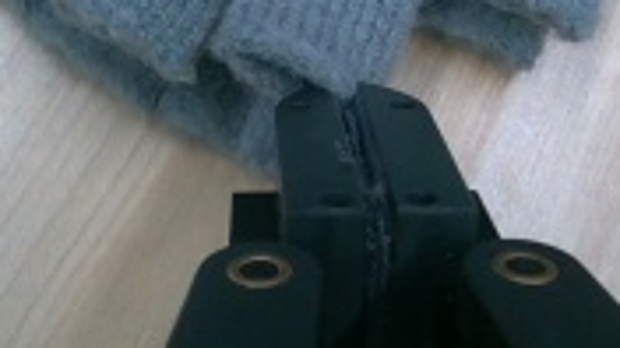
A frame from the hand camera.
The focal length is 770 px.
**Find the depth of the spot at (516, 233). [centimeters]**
13.2

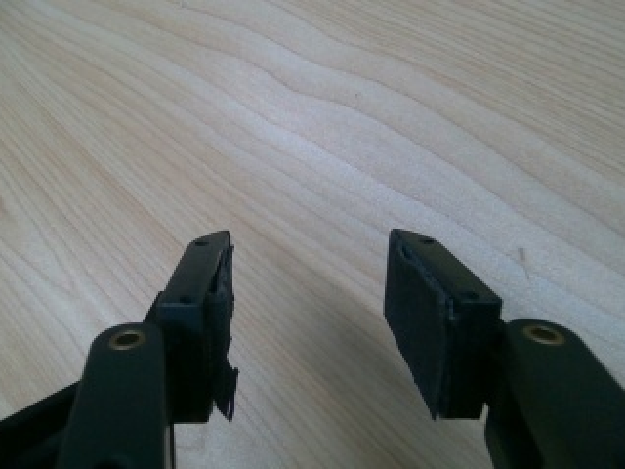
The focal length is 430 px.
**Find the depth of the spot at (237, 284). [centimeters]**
13.7

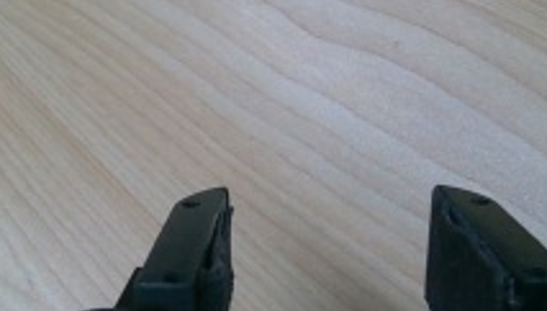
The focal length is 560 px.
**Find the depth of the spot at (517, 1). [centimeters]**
16.1

